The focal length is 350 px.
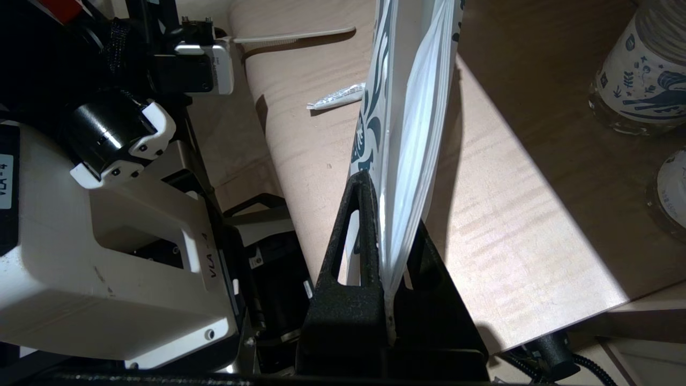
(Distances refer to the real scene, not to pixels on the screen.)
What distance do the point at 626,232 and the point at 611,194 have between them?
0.097 ft

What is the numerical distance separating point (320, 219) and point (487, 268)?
14.1cm

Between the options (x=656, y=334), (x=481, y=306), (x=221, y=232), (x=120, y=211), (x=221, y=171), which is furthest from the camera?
(x=221, y=171)

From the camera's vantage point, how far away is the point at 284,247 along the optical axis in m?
0.91

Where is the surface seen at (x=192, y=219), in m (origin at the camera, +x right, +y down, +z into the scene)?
(-0.190, 0.031, 0.423)

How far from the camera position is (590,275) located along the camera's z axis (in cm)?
24.3

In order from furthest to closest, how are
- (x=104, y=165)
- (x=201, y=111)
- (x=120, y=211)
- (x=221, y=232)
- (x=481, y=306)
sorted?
1. (x=201, y=111)
2. (x=221, y=232)
3. (x=120, y=211)
4. (x=481, y=306)
5. (x=104, y=165)

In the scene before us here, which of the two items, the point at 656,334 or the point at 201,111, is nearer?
the point at 656,334

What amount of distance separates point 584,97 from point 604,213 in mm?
100

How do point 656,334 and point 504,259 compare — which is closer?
point 656,334

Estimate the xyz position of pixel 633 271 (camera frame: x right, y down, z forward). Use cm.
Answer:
(19.8, 5.4, 23.8)

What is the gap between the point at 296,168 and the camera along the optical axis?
1.083 feet

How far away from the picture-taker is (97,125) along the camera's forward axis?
22.4 cm

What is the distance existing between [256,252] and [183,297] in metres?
0.58

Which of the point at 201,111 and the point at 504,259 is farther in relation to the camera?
the point at 201,111

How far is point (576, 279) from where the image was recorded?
24.4 centimetres

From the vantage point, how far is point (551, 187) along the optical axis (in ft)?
0.88

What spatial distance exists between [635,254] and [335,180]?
0.23 m

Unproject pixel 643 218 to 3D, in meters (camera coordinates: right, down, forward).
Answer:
(0.213, 0.018, 0.247)

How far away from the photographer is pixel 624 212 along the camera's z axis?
9.87 inches

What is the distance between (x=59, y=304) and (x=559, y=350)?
0.35 meters

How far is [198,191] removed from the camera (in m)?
0.49

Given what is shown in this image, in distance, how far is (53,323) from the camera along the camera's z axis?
24.3 cm
